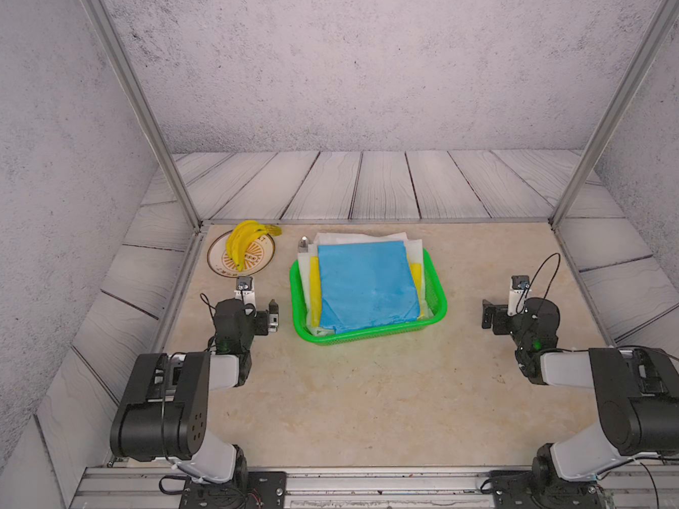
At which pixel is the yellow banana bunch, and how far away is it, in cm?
(243, 232), 112.4 cm
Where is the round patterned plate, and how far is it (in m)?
(259, 254), 1.146 m
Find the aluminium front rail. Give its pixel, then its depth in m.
(461, 500), 0.742 m
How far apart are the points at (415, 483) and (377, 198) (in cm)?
76.9
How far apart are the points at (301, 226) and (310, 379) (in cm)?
51.6
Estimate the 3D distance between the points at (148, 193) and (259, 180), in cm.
30.3
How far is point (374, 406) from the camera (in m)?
0.866
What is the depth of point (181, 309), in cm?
104.6
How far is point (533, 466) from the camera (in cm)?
68.9
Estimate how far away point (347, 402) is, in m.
0.871
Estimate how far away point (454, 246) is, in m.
1.176
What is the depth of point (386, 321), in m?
0.890
